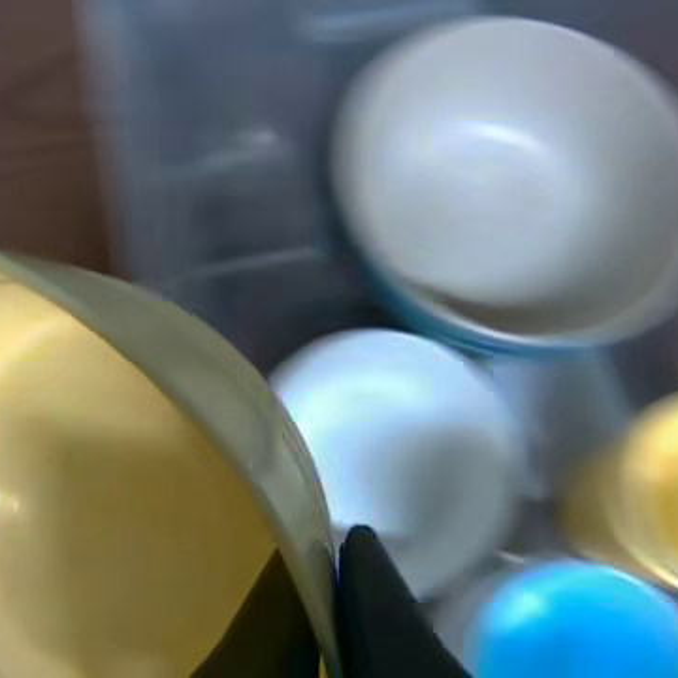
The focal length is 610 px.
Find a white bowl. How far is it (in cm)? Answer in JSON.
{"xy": [398, 411], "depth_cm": 30.3}
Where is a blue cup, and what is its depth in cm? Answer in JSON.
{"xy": [579, 620], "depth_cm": 22.2}
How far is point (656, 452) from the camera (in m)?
0.293
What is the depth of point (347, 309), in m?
0.353
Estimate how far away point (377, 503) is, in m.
0.302
